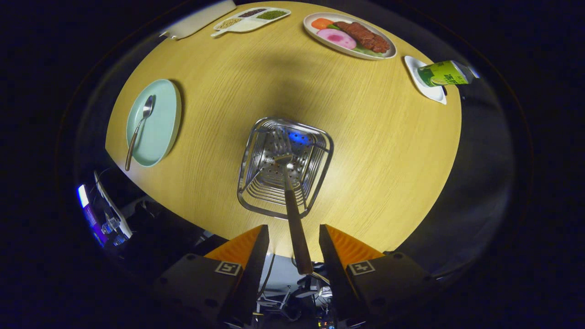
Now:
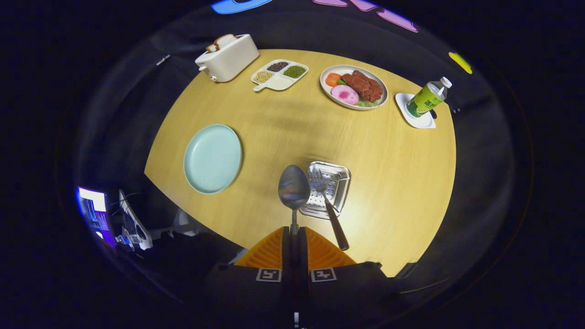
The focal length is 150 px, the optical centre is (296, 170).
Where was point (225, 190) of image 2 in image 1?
[164, 159]
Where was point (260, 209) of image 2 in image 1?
[206, 185]
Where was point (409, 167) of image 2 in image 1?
[410, 140]
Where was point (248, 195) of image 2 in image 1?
[191, 166]
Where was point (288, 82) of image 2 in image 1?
[258, 24]
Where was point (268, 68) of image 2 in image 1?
[240, 16]
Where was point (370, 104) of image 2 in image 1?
[373, 53]
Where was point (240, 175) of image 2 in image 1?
[180, 138]
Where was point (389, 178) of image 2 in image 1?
[384, 151]
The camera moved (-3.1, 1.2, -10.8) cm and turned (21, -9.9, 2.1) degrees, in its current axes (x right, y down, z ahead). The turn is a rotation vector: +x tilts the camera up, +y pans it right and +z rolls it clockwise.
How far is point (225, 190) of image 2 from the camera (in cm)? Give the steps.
Match in image 1: (164, 159)
Lens distortion: too large to triangulate
Depth by eye ≈ 35.6 cm
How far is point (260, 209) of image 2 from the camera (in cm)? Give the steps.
Match in image 1: (206, 185)
Lens distortion: too large to triangulate
Depth by eye ≈ 33.1 cm
